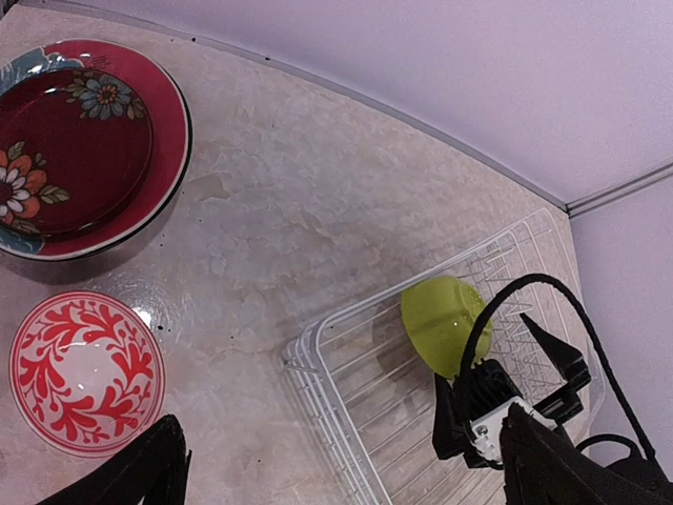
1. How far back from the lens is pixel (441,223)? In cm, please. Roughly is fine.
50 cm from the camera.
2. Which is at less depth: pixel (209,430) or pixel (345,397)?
The nearer one is pixel (209,430).
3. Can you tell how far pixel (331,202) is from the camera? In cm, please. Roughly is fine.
Depth: 41 cm.
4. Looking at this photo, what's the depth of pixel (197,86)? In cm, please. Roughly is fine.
Depth: 37 cm.
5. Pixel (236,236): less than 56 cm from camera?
Yes.
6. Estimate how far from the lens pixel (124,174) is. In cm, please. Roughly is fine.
Somewhere near 25 cm.
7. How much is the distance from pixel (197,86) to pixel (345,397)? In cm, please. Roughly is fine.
~37 cm
